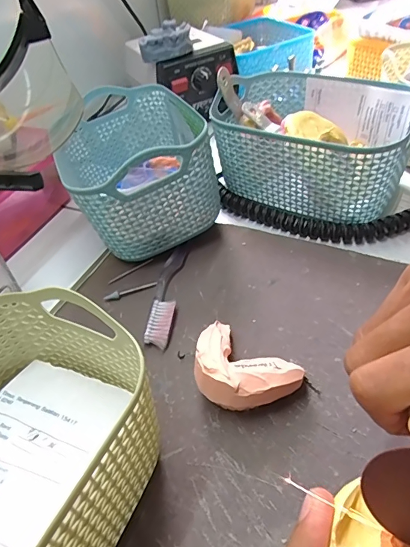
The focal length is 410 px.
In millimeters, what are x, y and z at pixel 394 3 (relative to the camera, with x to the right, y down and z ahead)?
(382, -545, 832)

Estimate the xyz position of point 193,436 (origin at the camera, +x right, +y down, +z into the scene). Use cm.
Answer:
(-0.7, 9.5, 24.1)

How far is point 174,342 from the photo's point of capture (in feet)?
0.95

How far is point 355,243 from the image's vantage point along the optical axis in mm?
341

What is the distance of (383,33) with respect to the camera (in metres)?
0.47

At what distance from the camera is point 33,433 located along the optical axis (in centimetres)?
21.2

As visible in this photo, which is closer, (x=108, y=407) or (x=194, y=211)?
(x=108, y=407)

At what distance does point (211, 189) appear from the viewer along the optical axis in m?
0.33

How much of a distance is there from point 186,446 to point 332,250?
0.19 m

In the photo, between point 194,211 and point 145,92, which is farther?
point 145,92

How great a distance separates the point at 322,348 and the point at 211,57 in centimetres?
37.2

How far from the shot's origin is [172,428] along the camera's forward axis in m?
0.25

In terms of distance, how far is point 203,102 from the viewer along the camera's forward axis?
50.2cm

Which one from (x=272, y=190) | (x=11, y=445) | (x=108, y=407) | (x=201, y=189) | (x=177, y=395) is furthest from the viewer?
(x=272, y=190)

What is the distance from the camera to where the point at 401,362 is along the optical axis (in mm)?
151

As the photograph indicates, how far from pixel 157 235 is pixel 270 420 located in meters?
0.16

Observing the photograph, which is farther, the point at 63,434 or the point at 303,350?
the point at 303,350

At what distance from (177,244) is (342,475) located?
0.20 meters

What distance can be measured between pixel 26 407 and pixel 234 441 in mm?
117

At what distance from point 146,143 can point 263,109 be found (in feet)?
0.42

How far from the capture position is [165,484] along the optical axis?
0.22 meters

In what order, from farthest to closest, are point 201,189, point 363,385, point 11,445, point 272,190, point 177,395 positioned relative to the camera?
1. point 272,190
2. point 201,189
3. point 177,395
4. point 11,445
5. point 363,385

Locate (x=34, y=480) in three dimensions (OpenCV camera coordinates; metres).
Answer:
(-0.078, 0.094, 0.188)
